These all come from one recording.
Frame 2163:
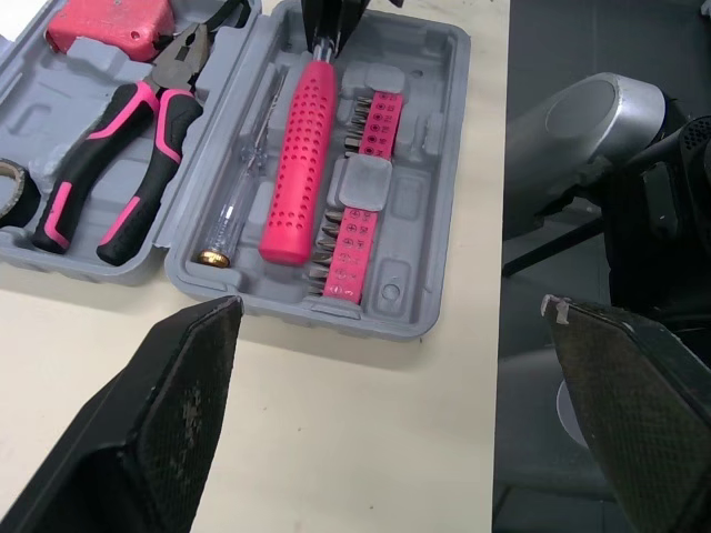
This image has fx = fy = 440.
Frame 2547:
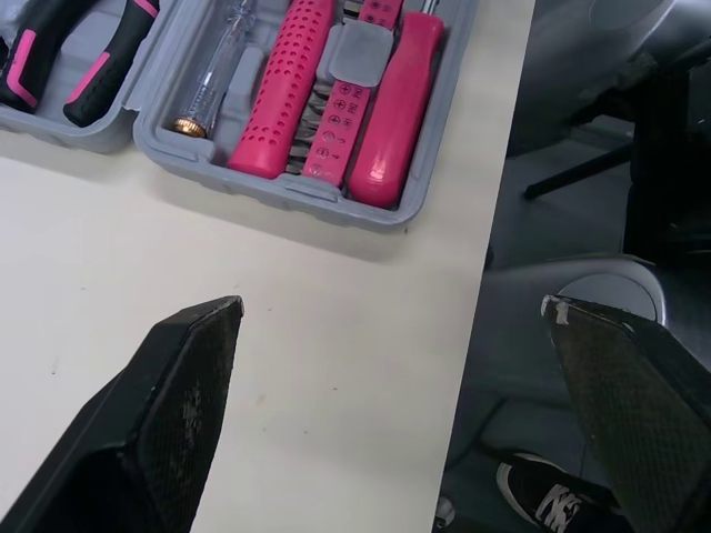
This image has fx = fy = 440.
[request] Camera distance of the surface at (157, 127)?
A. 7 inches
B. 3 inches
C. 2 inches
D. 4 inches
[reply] A
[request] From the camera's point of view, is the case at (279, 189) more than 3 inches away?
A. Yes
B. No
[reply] A
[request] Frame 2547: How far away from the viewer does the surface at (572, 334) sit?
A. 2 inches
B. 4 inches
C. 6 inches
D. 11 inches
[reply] B
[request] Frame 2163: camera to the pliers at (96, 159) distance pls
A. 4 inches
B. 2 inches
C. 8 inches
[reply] C
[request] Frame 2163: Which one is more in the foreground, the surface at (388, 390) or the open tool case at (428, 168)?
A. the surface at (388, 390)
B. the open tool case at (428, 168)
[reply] A
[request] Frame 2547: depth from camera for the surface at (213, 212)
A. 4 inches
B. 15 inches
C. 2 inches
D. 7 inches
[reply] D
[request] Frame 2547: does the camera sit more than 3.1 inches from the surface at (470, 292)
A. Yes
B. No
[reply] A
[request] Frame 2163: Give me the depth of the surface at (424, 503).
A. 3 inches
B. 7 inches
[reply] B
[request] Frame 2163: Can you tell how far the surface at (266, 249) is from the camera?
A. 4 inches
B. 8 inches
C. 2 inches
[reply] B
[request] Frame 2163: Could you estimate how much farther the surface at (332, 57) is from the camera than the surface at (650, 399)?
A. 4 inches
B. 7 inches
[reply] B
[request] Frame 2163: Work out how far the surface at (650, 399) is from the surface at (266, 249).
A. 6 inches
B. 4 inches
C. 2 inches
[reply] A
